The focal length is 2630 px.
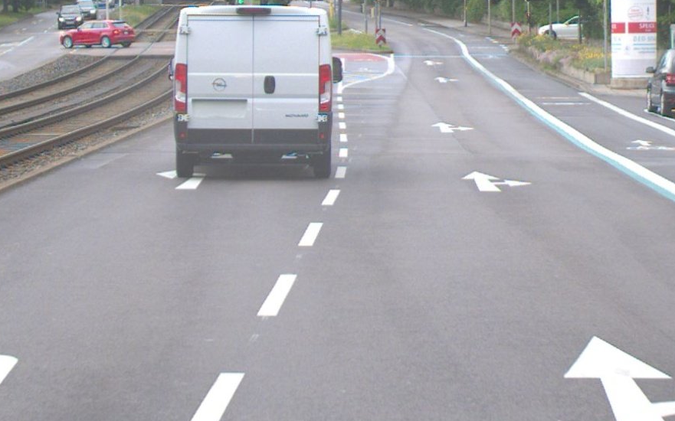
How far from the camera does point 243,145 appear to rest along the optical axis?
32680mm

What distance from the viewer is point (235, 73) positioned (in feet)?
107

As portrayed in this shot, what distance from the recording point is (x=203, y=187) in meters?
31.4

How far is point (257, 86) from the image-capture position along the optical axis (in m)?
32.7

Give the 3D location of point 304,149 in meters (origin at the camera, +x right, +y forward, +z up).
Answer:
(-0.41, 32.85, 0.76)

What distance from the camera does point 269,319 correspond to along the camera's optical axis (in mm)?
15807

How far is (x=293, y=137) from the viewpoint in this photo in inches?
1289

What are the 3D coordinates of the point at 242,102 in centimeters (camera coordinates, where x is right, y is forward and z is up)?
(-118, 3261, 133)

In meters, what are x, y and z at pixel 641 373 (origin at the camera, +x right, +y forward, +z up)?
(1.52, 13.18, -0.81)

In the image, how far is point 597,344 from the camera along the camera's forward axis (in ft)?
47.5

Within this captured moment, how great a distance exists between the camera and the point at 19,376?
42.2 ft

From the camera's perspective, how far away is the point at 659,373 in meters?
13.2
